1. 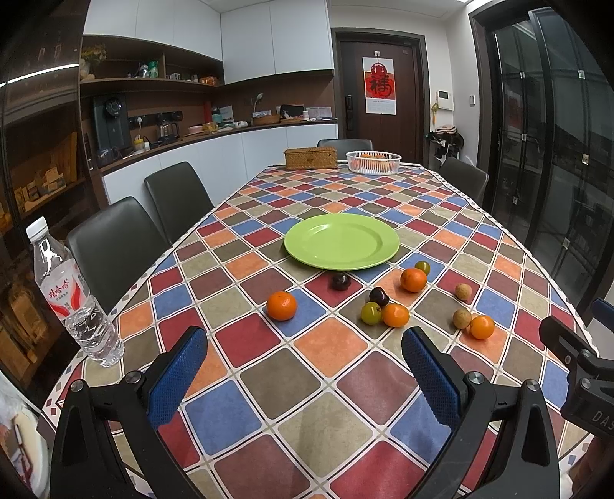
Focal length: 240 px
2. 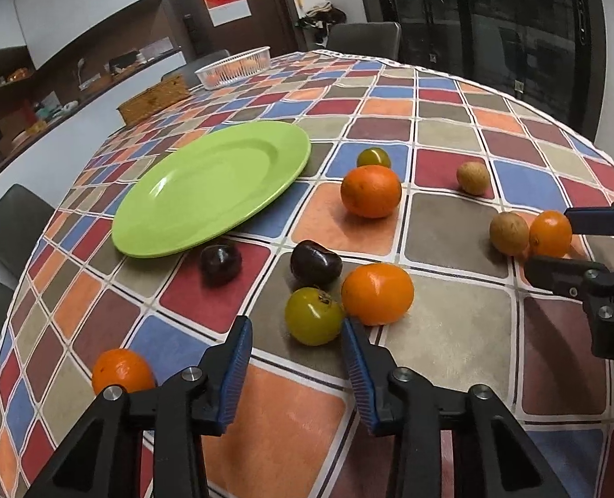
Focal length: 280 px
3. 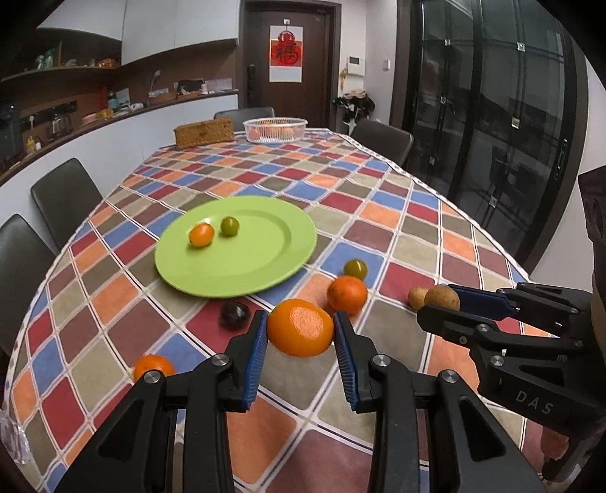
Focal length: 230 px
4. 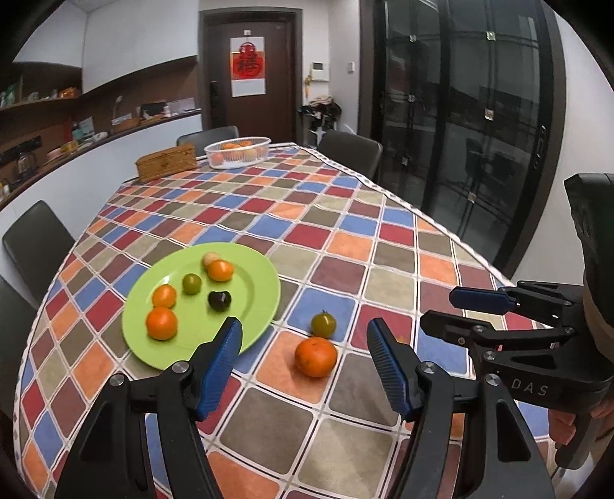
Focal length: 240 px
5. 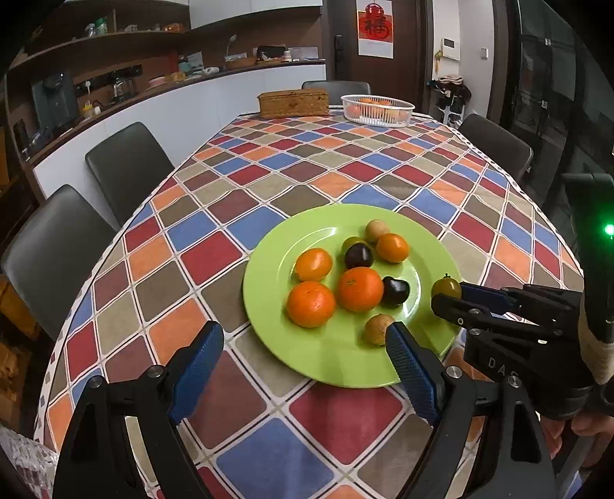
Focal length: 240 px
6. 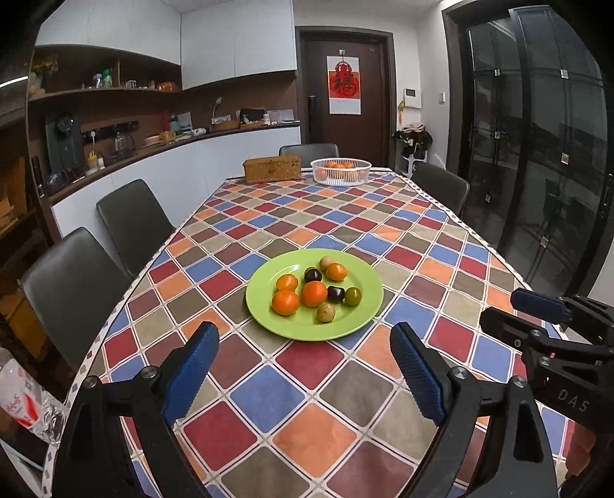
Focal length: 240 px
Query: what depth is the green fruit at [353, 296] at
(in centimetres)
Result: Approximately 34.4 cm.
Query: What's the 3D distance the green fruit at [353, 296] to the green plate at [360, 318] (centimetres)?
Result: Approximately 3.8 cm.
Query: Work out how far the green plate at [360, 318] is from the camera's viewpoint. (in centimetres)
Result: Approximately 31.8 cm.
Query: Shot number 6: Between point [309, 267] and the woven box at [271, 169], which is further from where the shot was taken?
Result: The woven box at [271, 169].
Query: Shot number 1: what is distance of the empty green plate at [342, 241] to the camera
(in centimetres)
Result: Approximately 46.5 cm.
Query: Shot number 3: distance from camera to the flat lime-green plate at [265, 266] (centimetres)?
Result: Approximately 27.1 cm.
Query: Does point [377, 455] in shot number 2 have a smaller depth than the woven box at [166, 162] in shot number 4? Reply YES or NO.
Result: YES.
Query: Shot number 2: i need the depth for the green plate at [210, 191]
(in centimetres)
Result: Approximately 25.2 cm.
